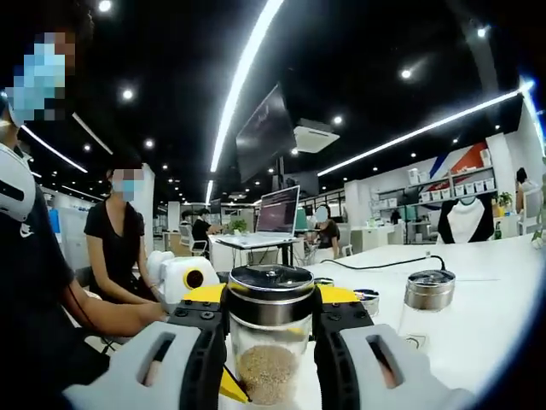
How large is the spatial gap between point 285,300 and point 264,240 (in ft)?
2.339

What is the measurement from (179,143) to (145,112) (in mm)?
1322

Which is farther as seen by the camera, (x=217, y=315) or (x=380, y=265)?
(x=380, y=265)

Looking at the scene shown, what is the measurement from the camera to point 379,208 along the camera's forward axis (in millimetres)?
4685

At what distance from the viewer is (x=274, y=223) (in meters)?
0.906

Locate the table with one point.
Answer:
(486, 282)

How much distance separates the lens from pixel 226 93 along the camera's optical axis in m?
2.336

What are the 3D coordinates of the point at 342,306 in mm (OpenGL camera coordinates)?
(36, -51, -75)

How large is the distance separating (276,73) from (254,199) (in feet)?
13.601

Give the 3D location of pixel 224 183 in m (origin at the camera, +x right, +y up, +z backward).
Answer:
(-1.503, 0.697, -5.659)

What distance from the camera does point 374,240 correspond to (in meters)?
2.974

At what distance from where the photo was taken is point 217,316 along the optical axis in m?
0.068

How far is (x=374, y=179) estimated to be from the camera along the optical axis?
489.6 cm

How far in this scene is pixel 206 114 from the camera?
2.796 meters

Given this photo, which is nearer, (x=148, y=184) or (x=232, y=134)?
(x=232, y=134)

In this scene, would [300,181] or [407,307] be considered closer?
[407,307]

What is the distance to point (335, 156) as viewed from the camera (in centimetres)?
465.7

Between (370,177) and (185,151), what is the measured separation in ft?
17.618
